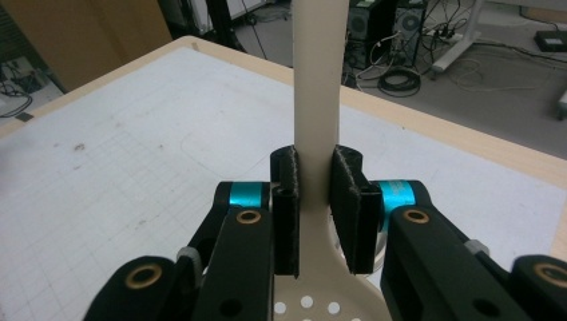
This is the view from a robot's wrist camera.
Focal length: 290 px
<question>Camera-to-pixel [518, 254] range?</question>
<answer>About 11.3 inches.</answer>
<question>Camera-to-cream slotted spoon @ [320, 86] range?</question>
<answer>About 3.6 inches.</answer>
<question>Camera-to-pixel [409, 22] range?</question>
<answer>About 59.9 inches.</answer>
<question>Camera-to-pixel [397, 56] range?</question>
<answer>About 66.0 inches.</answer>
<question>Camera-to-pixel [143, 201] range?</question>
<answer>About 15.6 inches.</answer>
<question>Camera-to-pixel [236, 42] range?</question>
<answer>About 62.6 inches.</answer>
<question>distance camera pixel [39, 226]</question>
<answer>That's 15.3 inches.</answer>
